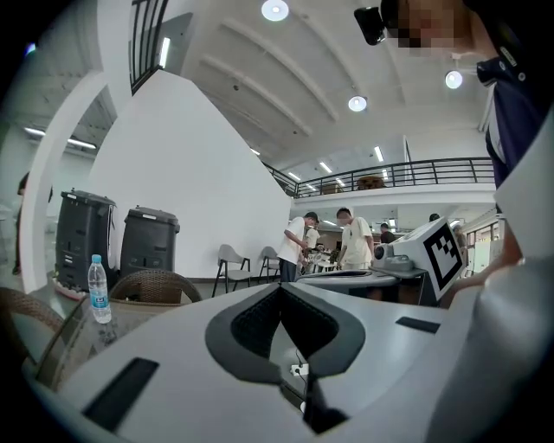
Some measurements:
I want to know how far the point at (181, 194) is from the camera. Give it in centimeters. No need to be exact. ~178 cm
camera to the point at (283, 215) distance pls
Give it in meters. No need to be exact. ~3.35 m
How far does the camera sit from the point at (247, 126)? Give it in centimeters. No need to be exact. ~539 cm
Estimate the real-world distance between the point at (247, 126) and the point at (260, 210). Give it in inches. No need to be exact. ~200 in
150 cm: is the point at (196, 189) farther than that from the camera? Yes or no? yes
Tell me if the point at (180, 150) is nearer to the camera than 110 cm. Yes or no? no
